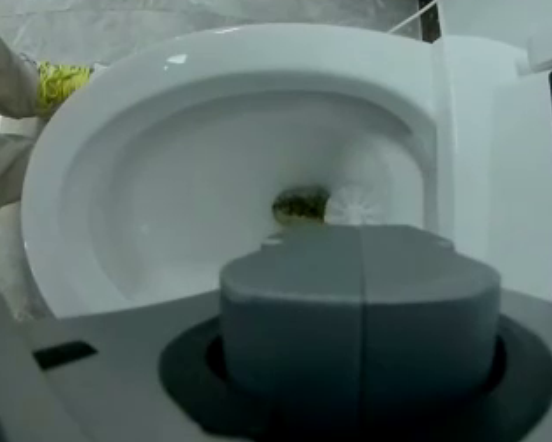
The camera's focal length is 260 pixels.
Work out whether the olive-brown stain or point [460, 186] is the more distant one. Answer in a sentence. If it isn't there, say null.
That would be the olive-brown stain.

